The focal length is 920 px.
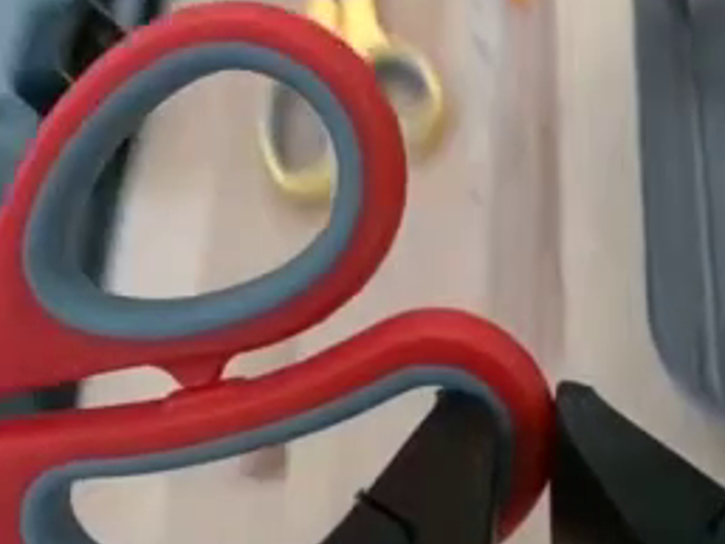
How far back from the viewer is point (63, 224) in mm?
109

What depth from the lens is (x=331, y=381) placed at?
10.6cm

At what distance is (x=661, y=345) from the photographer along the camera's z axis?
0.847 ft

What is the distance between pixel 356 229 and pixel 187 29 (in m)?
0.029

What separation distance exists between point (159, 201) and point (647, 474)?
0.325m

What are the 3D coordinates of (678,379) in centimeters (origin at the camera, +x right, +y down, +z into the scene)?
(9.2, 3.1, 25.9)

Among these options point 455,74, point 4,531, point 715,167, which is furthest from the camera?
point 455,74

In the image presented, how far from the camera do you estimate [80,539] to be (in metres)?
0.124

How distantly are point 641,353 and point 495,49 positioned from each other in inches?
5.33

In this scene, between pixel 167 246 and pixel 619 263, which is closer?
pixel 619 263

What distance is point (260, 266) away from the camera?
0.344 m

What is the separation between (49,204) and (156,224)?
27.2 centimetres

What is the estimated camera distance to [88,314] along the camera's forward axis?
0.112 metres

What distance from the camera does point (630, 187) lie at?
0.293m

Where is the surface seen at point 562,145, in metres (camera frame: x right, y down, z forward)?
(0.070, -0.044, 0.312)

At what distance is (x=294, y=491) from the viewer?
299mm

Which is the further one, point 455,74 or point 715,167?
point 455,74

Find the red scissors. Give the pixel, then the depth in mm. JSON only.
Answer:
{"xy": [128, 365], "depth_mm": 114}
